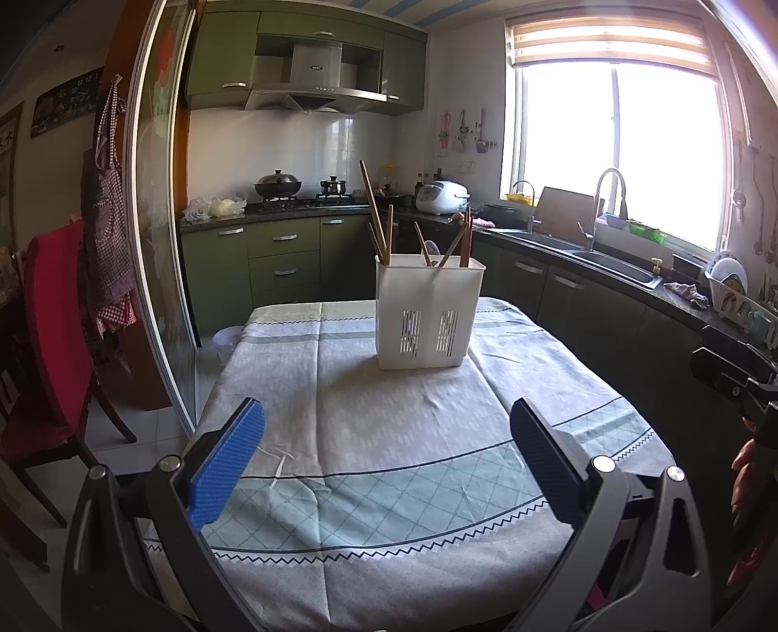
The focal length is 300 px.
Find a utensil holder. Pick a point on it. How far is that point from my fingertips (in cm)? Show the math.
Where the fingertips would meet: at (386, 396), depth ≈ 13.1 cm
Utensil holder: at (429, 311), depth ≈ 39.8 cm
Forward = object depth − fingertip depth = 39.8 − 13.1 = 26.7 cm
Right of the fingertips ≈ 5.7 cm
Down from the fingertips ≈ -4.4 cm
Total distance = √(forward² + right² + down²) = √(26.7² + 5.7² + (-4.4)²) = 27.7 cm
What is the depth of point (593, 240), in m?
1.137
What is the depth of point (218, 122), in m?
1.561
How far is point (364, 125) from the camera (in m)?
2.155
